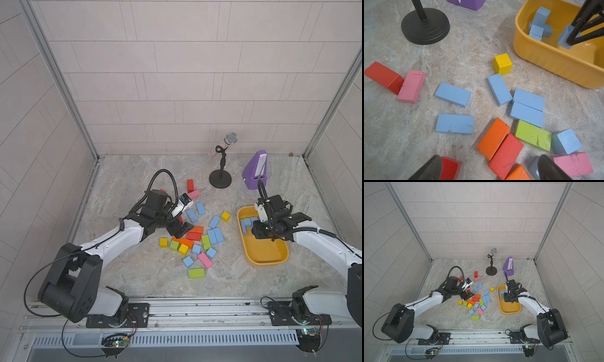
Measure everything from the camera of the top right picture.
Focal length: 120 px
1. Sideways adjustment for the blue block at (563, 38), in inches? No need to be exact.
Maybe 6 in right.
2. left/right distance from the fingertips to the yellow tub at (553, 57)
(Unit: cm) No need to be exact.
Probably 12 cm right.
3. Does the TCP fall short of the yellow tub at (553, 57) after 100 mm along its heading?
Yep.
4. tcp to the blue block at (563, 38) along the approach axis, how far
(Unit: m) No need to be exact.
Close to 0.20 m.
